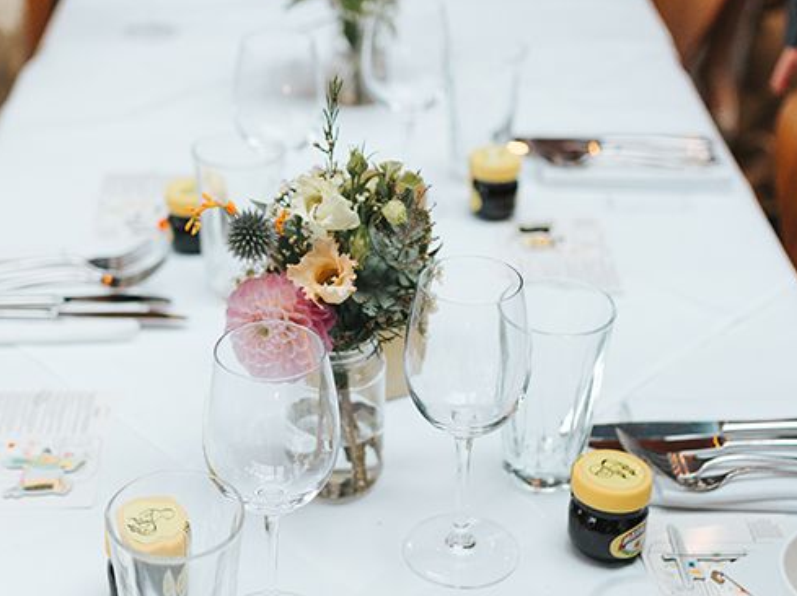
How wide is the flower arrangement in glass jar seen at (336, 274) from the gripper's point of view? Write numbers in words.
Twelve centimetres.

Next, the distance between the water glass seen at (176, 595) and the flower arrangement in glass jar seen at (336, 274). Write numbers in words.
Twenty-five centimetres.

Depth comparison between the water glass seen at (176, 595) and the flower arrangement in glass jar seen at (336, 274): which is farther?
The flower arrangement in glass jar.

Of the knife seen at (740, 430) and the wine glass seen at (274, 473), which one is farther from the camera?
The knife.

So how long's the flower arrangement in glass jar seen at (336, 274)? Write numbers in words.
Twenty-five centimetres.

